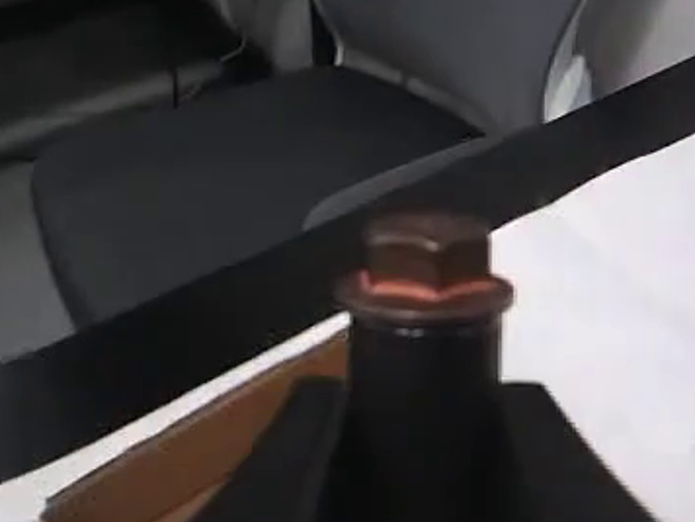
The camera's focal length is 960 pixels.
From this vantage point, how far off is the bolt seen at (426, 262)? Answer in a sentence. From the lens, the bolt seen at (426, 262) is about 4.2 inches away.
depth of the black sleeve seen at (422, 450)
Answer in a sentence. The black sleeve seen at (422, 450) is at a depth of 3.9 inches.
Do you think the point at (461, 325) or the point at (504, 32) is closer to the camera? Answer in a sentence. In the depth comparison of the point at (461, 325) and the point at (504, 32), the closer one is the point at (461, 325).
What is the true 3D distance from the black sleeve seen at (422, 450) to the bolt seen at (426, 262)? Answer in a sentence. The Euclidean distance from the black sleeve seen at (422, 450) to the bolt seen at (426, 262) measures 0.8 inches.
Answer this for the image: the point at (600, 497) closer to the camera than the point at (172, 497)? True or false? True.
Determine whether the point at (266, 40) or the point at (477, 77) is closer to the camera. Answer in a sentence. Comparing the point at (266, 40) and the point at (477, 77), the smaller distance from the camera belongs to the point at (477, 77).
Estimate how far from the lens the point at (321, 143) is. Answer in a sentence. Seen from the camera, the point at (321, 143) lies at a depth of 40.2 inches.
